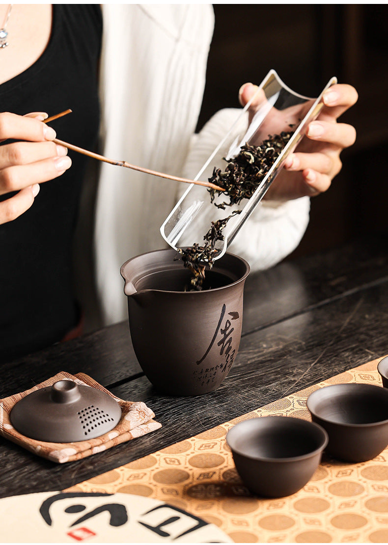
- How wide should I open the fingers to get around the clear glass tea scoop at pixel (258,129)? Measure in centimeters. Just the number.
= 5.3
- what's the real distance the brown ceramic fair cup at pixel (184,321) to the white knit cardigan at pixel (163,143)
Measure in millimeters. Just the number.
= 412
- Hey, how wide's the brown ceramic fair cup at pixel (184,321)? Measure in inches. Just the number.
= 3.1
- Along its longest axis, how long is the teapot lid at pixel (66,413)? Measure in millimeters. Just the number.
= 73
